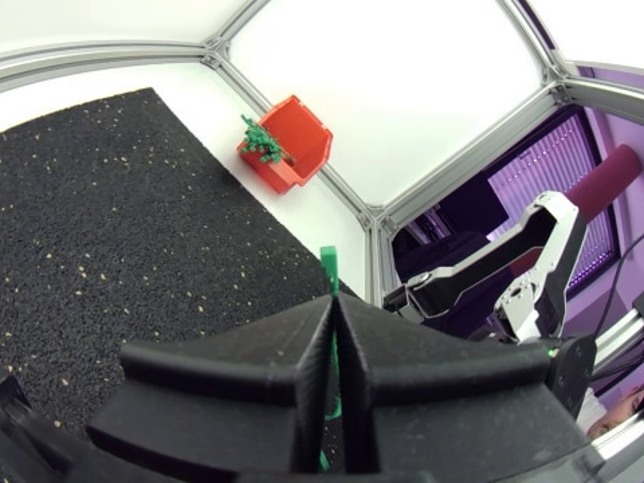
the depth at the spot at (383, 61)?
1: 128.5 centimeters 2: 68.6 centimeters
2: 68.6 centimeters
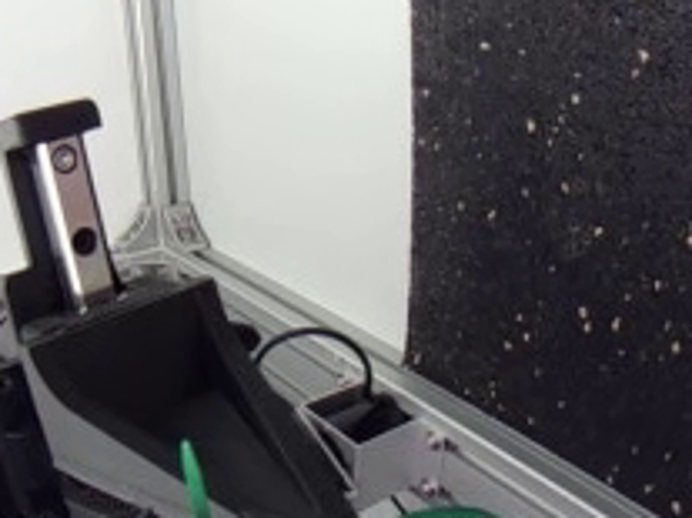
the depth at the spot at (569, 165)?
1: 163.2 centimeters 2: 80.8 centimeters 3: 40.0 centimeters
3: 40.0 centimeters
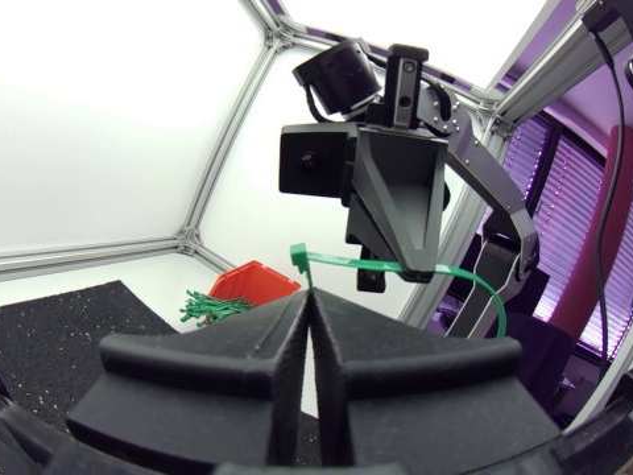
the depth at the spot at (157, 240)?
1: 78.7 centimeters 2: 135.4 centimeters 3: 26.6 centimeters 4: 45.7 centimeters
1: 78.7 centimeters
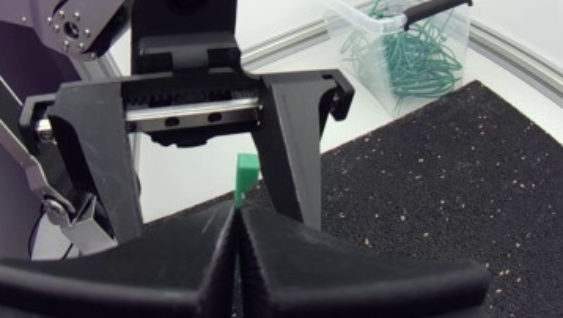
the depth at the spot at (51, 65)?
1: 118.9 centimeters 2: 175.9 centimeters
2: 175.9 centimeters
